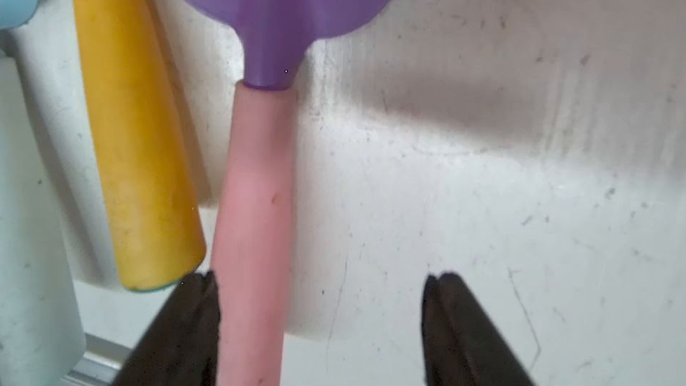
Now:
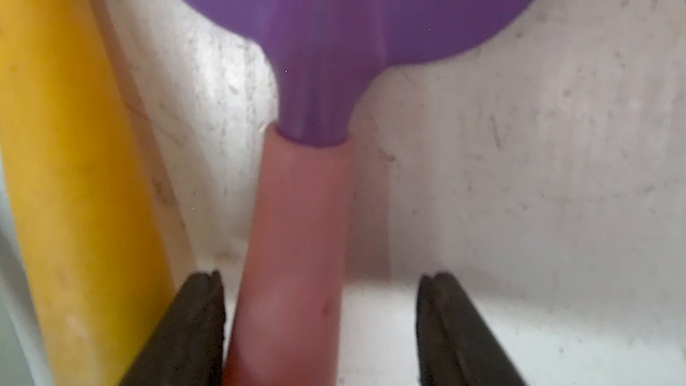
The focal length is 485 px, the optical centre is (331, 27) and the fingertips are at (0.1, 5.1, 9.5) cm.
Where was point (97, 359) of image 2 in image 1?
[139, 211]
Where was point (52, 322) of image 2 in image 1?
[111, 184]
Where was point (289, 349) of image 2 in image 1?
[252, 224]
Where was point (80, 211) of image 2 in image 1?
[131, 112]
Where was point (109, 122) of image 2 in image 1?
[149, 57]
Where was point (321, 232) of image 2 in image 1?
[275, 149]
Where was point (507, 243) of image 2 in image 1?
[392, 180]
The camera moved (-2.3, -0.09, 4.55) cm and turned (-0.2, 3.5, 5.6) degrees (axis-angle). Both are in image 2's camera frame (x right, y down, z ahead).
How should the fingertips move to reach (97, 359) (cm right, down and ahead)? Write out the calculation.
Match in image 1: (139, 211)
Lens distortion: small
With the camera's turn undone = (139, 211) rotated by (0.2, -3.5, -5.6) degrees = (124, 233)
Shift in y = 233 - 359 = -126 px
Pixels from centre = 233 - 27 = 206 px
Depth = (focal length * move down - pixels from centre * move ahead) / shift = (485 * (-0.09) - 206 * 4.55) / (-126) = (-43.65 - 937.3) / (-126) = -980.95 / (-126) = 7.8 cm
Right of the camera: about -3.8 cm
Down from the camera: about 5.0 cm
From the fingertips = (right, down, depth) - fingertips = (-3.8, 5.0, 7.8) - (0.1, 5.1, 9.5) = (-3.9, -0.1, -1.7) cm
Is that point where the fingertips would close? maybe
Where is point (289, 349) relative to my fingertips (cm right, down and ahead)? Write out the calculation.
Match in image 1: (252, 224)
Lens distortion: small
With the camera's turn undone = (252, 224) rotated by (0.2, -3.5, -5.6) degrees = (241, 232)
Shift in y = 232 - 349 = -117 px
Pixels from centre = 232 - 27 = 205 px
Depth = (focal length * move down - pixels from centre * move ahead) / shift = (485 * (-0.09) - 205 * 4.55) / (-117) = (-43.65 - 932.75) / (-117) = -976.4 / (-117) = 8.3 cm
Right of the camera: about -0.7 cm
Down from the camera: about 5.2 cm
From the fingertips = (right, down, depth) - fingertips = (-0.7, 5.2, 8.3) - (0.1, 5.1, 9.5) = (-0.8, 0.1, -1.2) cm
Is that point where the fingertips would close? yes
